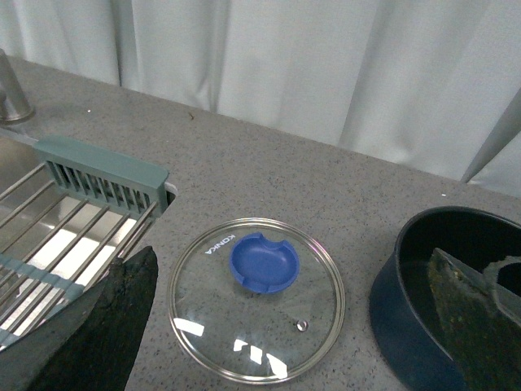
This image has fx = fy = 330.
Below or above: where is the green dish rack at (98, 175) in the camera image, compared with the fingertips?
above

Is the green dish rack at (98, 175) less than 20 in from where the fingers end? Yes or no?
yes

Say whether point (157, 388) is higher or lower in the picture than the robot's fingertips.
lower

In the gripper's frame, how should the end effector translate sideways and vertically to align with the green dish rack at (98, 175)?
8.9 in to the left and 4.7 in down

